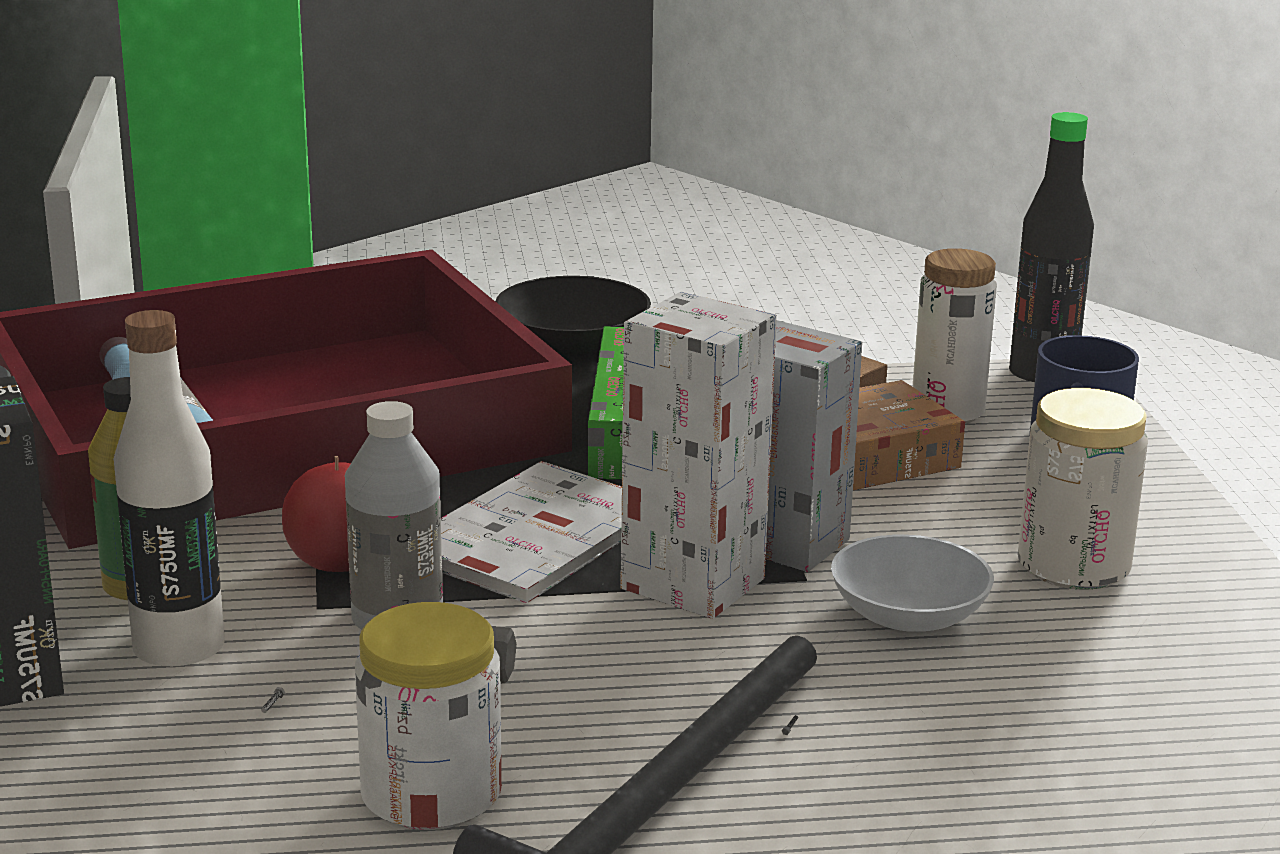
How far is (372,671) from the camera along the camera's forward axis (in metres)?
1.140

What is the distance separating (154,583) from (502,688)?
9.15 inches

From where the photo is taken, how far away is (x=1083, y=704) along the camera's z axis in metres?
1.306

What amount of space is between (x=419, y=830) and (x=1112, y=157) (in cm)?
337.6

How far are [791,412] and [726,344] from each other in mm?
121

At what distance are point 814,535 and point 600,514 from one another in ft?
0.541

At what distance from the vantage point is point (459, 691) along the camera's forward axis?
1136 mm

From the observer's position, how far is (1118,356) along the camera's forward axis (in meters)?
1.670

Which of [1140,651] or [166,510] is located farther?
[1140,651]

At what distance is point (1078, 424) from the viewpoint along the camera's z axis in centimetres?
140.0

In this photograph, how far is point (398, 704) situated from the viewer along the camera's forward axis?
3.715 feet

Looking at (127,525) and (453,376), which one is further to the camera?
(453,376)

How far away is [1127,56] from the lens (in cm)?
416.5

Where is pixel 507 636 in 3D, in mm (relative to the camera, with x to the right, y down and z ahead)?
(-85, 135, 1312)

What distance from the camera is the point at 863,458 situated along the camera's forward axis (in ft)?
5.174

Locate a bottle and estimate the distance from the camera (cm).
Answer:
(392,517), 133.1 cm

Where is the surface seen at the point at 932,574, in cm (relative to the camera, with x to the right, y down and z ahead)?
(20.6, 10.4, 143.8)

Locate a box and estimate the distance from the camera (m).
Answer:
(696, 451), 1.353 m

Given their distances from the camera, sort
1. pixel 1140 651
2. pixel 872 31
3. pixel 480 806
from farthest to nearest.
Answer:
pixel 872 31, pixel 1140 651, pixel 480 806
